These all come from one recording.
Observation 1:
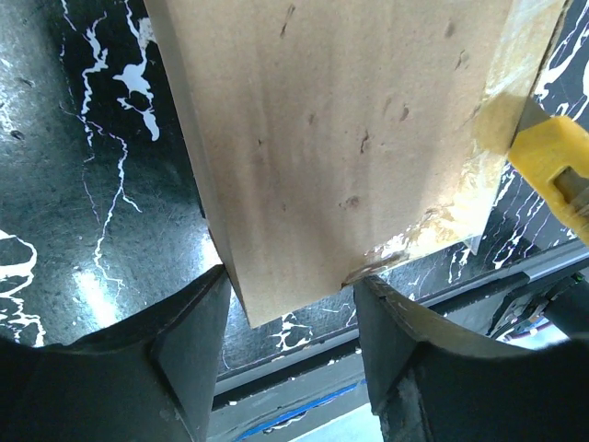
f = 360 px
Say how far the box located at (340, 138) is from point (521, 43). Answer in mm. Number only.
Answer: 56
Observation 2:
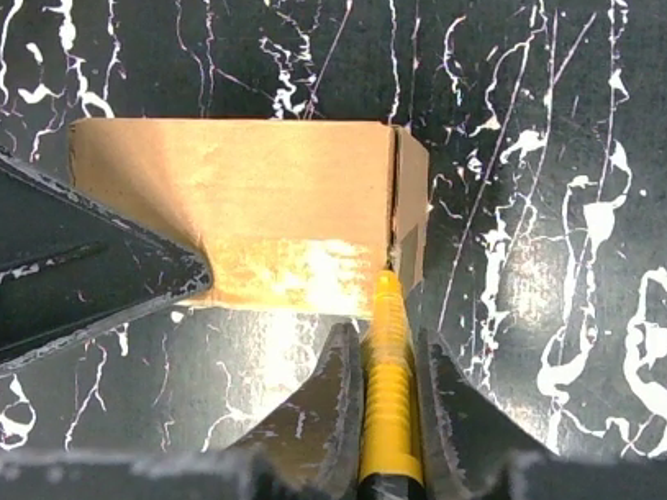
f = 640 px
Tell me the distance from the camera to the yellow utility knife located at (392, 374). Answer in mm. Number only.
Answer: 124
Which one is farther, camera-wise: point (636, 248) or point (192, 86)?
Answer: point (192, 86)
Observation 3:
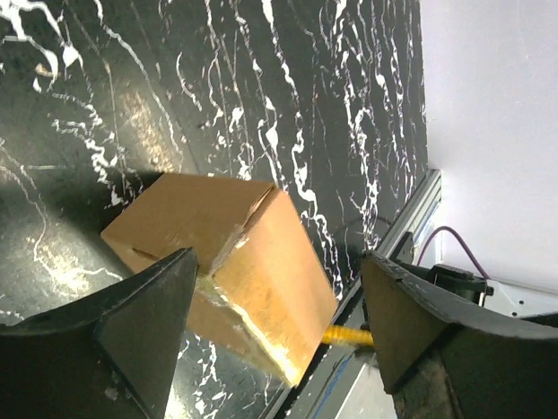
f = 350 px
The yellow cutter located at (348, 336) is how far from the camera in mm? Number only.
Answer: 233
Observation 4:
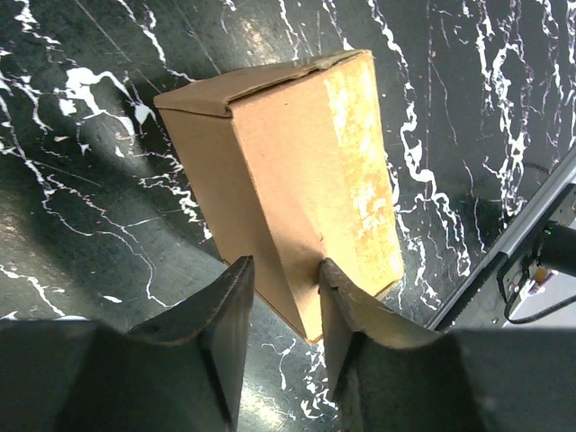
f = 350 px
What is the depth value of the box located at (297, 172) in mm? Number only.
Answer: 124
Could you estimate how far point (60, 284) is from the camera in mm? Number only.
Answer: 188
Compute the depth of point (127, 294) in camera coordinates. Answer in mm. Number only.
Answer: 209
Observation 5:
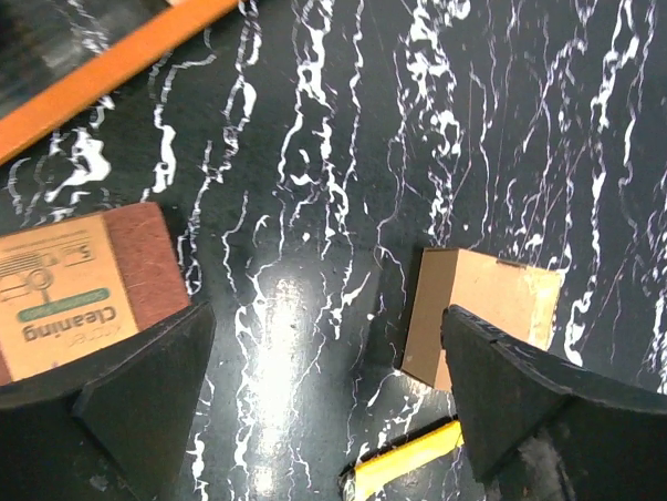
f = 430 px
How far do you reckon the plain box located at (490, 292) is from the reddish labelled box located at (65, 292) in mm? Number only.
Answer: 303
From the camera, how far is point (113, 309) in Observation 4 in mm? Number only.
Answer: 207
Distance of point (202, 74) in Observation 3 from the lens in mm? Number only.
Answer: 253
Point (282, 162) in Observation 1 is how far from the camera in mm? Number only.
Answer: 89
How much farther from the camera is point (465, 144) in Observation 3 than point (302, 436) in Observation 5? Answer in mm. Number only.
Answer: 355
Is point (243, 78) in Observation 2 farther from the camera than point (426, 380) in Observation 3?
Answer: Yes
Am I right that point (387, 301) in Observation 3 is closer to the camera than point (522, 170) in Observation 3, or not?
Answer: Yes
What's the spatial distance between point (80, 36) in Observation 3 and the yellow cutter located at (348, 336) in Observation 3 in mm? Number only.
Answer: 240
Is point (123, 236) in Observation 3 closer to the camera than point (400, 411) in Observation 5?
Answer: Yes
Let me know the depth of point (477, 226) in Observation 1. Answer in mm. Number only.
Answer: 141
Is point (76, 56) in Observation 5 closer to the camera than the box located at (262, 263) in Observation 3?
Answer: No
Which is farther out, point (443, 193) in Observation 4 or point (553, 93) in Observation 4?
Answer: point (553, 93) in Observation 4
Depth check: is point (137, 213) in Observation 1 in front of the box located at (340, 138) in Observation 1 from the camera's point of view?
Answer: No
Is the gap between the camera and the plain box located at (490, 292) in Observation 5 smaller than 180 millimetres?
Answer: No
